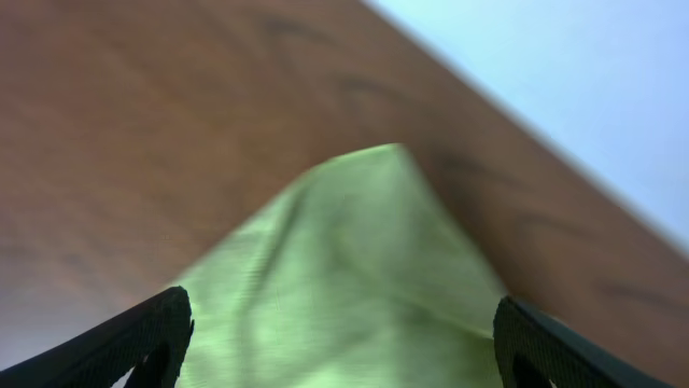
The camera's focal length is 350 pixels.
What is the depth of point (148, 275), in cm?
22.4
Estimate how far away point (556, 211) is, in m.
0.337
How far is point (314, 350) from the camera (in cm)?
23.9
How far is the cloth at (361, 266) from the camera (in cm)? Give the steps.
True size ~ 23.1 cm
Endpoints: (195, 266), (487, 266)
Size in pixels = 487 - 195 = 292 px
Distance from the camera = focal length * true size / size in pixels = 350 * 23.1 / 292 = 27.7 cm
